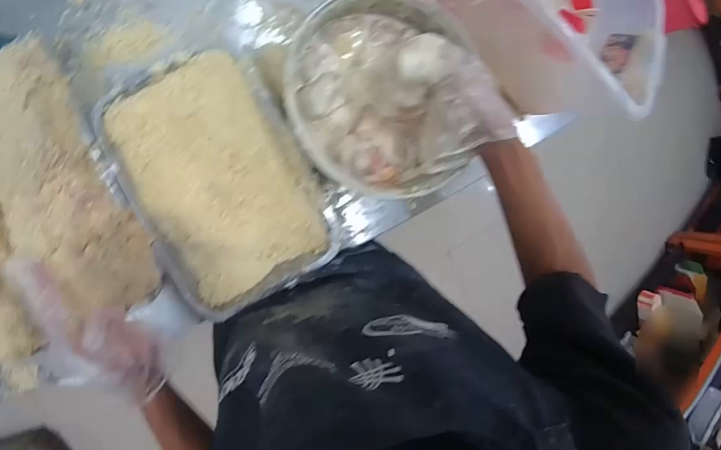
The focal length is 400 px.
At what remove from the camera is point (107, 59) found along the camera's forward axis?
1.365ft

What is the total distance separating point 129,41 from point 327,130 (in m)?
0.29

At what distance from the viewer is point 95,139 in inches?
15.25

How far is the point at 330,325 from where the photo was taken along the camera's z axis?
1.098 ft

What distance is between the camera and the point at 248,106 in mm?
451

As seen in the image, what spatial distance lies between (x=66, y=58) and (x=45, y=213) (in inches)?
9.52

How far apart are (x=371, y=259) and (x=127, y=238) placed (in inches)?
11.20

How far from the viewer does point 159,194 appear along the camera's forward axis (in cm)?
43.7

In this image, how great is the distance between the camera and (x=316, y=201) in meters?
0.49

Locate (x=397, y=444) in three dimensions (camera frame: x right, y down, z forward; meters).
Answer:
(0.026, 0.124, 0.204)

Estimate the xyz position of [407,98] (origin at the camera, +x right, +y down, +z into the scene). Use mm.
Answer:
(50, -125, 390)

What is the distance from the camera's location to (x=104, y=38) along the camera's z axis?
0.41 m

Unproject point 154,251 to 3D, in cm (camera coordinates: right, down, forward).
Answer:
(-23.1, 3.3, 41.4)

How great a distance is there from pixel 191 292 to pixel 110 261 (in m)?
0.13

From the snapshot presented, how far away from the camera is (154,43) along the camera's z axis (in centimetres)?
44.3

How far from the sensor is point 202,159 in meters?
0.45
